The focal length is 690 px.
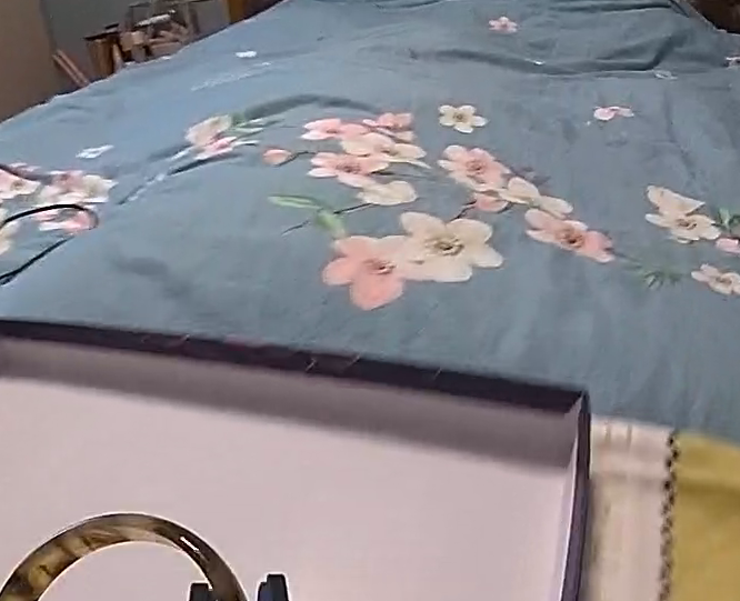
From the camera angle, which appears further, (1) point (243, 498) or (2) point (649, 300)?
(2) point (649, 300)

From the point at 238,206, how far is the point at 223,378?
12.84 inches

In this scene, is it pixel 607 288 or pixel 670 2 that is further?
pixel 670 2

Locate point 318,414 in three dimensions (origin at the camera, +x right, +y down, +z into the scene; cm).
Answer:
(-2.1, 4.8, 28.2)

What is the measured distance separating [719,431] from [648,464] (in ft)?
0.577

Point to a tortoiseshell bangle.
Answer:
(49,590)

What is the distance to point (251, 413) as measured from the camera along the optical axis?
28.8 centimetres

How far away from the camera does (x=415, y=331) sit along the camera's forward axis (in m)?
0.462

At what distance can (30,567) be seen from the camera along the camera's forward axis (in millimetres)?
128

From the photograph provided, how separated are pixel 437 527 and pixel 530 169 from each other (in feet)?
1.972

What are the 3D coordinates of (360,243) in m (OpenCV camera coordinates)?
(-0.007, -0.044, 0.537)

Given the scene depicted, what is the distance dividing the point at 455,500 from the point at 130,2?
8.948ft

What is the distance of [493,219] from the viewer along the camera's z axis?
0.598m

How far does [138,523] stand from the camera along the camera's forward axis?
0.426 feet

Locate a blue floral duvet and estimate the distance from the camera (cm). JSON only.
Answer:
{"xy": [449, 201], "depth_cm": 62.3}

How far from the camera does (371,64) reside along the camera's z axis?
104.9 centimetres

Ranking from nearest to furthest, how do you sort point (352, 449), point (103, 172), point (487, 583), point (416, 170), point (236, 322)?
point (487, 583)
point (352, 449)
point (236, 322)
point (416, 170)
point (103, 172)

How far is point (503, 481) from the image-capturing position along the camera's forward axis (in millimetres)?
252

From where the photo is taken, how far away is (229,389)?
292 mm
